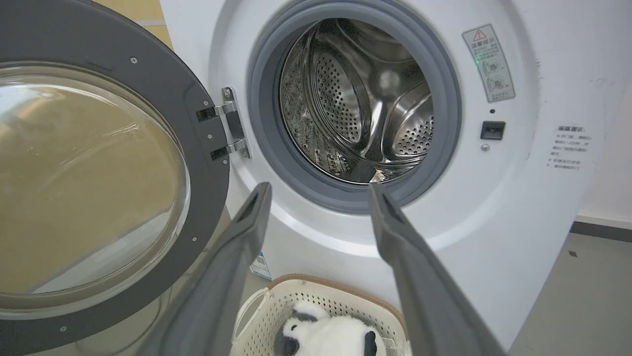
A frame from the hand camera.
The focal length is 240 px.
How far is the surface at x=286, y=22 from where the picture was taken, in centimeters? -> approx. 31.4 cm
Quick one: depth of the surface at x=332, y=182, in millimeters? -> approx. 475 mm
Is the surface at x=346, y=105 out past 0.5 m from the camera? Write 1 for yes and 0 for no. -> 1
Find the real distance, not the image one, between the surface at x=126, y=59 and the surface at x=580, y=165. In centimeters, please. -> approx. 54.0 cm
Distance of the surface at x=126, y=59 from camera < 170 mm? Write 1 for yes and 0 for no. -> 0
